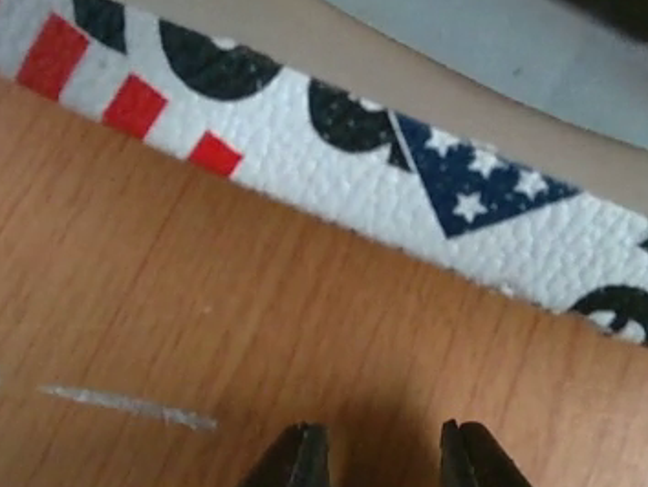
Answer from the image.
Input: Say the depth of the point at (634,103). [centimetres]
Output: about 9.9 cm
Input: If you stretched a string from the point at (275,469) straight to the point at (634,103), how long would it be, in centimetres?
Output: about 6.9 cm
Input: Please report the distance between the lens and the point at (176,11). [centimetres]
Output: about 9.6 cm
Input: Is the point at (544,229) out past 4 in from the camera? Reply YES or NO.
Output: NO
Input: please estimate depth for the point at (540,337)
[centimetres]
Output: about 10.5 cm
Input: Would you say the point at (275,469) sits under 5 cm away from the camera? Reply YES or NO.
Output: NO
